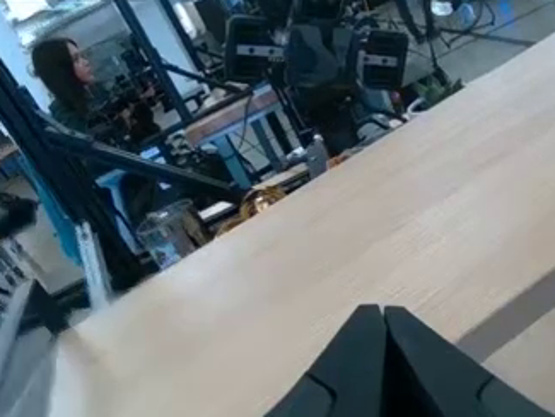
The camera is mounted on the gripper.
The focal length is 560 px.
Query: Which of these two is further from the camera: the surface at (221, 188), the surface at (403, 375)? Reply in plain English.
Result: It's the surface at (221, 188).
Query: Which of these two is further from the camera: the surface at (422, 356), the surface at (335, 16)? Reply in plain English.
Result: It's the surface at (335, 16).
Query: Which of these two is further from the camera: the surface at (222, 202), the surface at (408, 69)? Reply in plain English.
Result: It's the surface at (222, 202).
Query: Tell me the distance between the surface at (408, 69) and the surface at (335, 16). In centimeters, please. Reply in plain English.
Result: I'd say 9.8 cm.
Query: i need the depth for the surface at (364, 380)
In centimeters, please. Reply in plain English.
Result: Maybe 7.1 cm.
